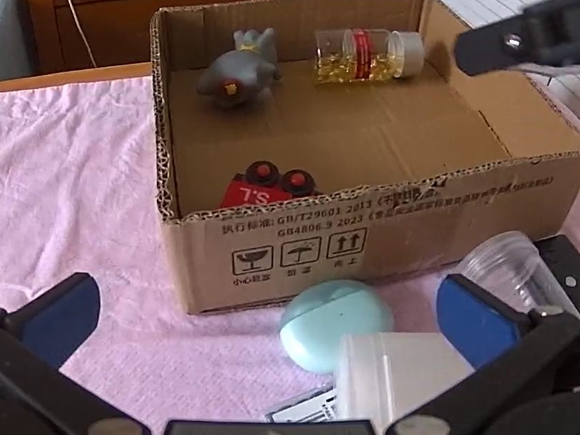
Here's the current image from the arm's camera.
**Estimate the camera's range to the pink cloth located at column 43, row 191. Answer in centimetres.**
34.3 centimetres.

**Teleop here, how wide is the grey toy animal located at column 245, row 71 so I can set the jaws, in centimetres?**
4.1 centimetres.

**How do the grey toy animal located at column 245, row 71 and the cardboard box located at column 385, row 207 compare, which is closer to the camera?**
The cardboard box.

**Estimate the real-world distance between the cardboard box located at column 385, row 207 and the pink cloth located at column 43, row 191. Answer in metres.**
0.234 metres.

